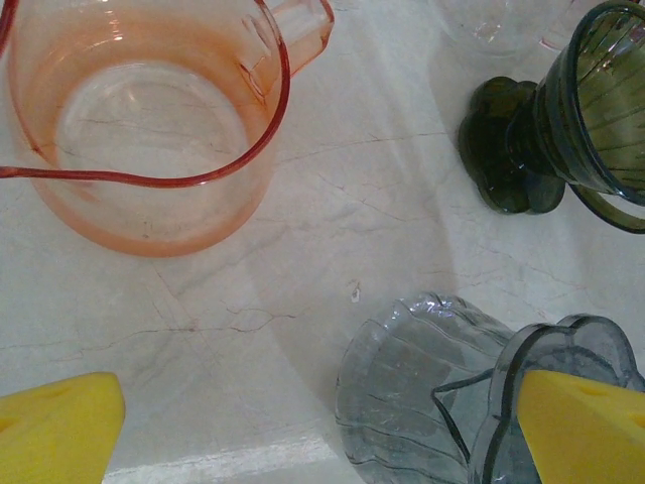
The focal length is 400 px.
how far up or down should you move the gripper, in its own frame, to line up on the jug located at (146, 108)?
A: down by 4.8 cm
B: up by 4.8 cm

B: up by 4.8 cm

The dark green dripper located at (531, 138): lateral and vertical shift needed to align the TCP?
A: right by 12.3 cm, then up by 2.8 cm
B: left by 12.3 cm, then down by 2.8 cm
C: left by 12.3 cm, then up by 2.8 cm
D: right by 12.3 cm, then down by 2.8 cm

A: right by 12.3 cm, then up by 2.8 cm

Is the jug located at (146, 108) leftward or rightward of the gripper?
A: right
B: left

B: left

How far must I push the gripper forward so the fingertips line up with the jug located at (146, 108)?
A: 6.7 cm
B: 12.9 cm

B: 12.9 cm

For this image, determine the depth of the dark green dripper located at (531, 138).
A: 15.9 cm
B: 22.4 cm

B: 22.4 cm

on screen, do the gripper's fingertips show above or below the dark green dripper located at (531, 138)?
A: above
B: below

B: below

